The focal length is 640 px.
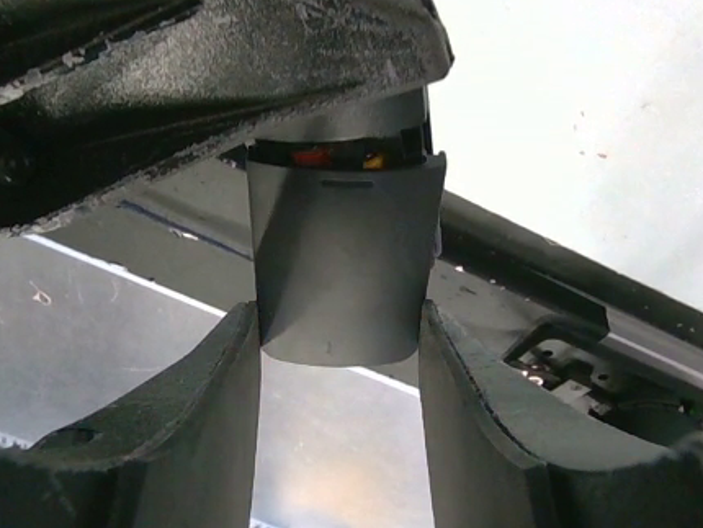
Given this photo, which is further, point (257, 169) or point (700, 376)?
point (700, 376)

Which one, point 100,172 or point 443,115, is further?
point 443,115

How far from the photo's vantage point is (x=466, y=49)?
0.256 m

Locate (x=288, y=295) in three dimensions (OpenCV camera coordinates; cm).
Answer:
(-1.4, 0.7, 13.8)

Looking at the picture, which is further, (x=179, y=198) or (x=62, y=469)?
(x=179, y=198)

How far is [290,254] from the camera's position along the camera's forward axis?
0.132 meters

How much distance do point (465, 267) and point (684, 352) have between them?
0.149m

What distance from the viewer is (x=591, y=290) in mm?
364

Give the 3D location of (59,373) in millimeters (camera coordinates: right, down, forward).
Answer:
(-240, 90, 524)

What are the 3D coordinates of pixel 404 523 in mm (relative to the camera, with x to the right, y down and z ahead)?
(52, 256, 640)

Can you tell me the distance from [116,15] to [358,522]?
64.8cm

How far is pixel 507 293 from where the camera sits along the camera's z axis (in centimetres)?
35.8

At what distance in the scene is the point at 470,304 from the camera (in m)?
0.371

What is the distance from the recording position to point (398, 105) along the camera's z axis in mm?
113

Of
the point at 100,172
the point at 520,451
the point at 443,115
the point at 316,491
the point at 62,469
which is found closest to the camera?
the point at 62,469

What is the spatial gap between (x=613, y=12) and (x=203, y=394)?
0.219m

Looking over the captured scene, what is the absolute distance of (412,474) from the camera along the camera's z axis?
553 millimetres

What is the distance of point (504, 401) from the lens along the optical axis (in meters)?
0.086

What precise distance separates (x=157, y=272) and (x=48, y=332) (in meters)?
0.144

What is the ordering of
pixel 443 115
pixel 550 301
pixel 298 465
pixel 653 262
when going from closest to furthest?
1. pixel 443 115
2. pixel 653 262
3. pixel 550 301
4. pixel 298 465

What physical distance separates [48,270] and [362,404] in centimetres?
23.8

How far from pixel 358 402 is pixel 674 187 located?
27.3 cm

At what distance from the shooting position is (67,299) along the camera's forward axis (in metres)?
0.440
